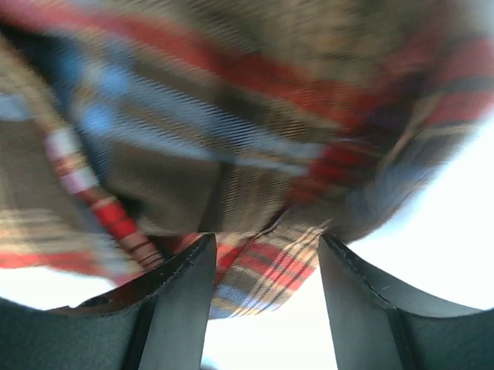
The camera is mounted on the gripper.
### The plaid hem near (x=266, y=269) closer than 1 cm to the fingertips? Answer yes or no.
no

